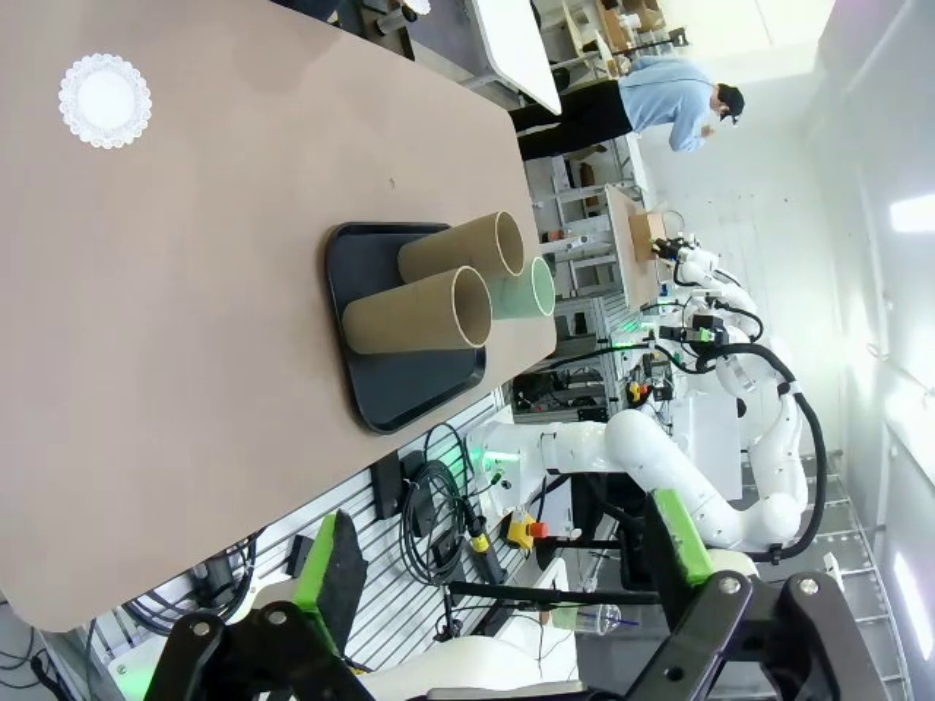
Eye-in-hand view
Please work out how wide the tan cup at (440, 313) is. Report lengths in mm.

71 millimeters

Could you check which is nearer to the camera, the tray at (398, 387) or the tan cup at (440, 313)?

the tan cup

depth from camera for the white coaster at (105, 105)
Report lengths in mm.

352 millimeters

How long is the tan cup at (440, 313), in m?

0.172 meters

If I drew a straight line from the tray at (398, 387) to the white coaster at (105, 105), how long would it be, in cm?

48.5 centimeters

